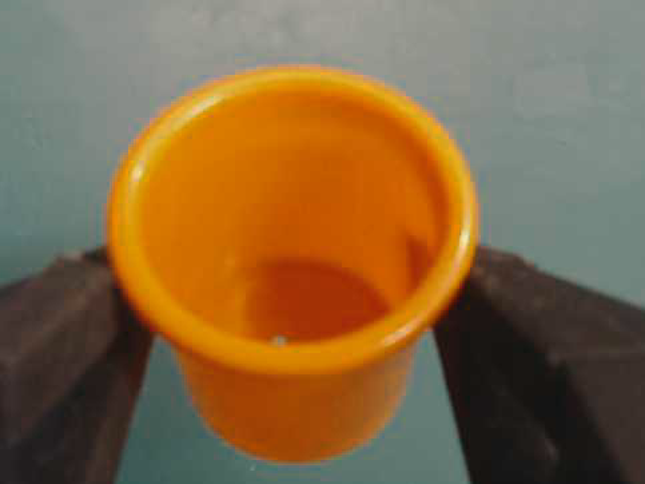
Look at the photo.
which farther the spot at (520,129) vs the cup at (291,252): the spot at (520,129)
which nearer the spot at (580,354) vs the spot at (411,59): the spot at (580,354)
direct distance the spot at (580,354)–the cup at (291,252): 84mm
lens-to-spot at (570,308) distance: 102mm
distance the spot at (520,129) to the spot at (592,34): 48mm
